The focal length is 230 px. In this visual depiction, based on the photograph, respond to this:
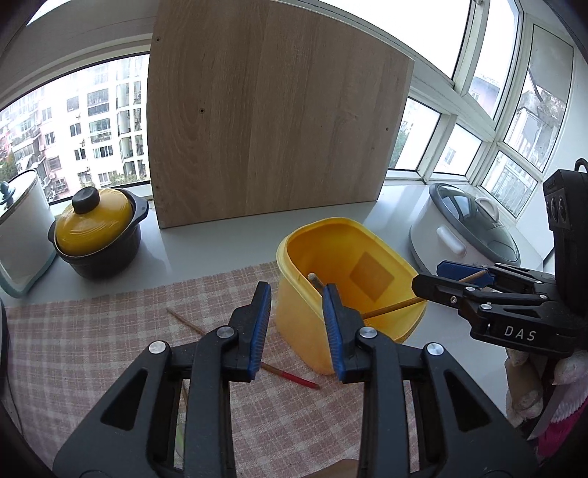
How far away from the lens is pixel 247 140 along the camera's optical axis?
35.7 cm

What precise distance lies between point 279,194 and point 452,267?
0.353 m

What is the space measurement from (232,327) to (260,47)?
37.5 cm

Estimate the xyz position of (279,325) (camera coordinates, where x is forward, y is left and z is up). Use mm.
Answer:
(273, 20, -118)

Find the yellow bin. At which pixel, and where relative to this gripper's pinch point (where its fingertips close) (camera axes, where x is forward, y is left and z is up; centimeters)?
(385, 246), offset (10.7, -10.1, 2.0)

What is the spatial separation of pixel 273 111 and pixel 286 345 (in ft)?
1.186

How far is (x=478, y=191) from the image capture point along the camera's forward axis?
1.117 metres

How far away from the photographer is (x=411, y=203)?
0.666m

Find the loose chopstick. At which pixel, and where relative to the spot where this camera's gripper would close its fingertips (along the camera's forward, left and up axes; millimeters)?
[289, 375], offset (104, 7, -138)

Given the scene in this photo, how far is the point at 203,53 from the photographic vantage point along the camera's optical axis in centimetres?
23.4

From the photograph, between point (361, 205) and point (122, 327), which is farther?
point (361, 205)

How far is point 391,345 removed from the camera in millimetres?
68

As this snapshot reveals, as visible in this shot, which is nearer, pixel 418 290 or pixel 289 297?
pixel 418 290

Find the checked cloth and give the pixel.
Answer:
[92,330]

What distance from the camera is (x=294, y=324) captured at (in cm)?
22.5

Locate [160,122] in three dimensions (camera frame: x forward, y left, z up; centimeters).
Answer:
(26.8, 20.4, 16.6)

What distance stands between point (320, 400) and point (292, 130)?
1.391 ft

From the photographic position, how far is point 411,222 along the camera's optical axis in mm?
576

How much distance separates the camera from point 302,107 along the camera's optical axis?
363 millimetres
